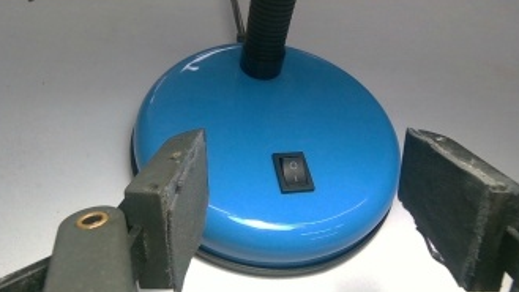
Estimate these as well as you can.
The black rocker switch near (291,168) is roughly 13 millimetres across.
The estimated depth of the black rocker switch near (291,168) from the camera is 153 millimetres.
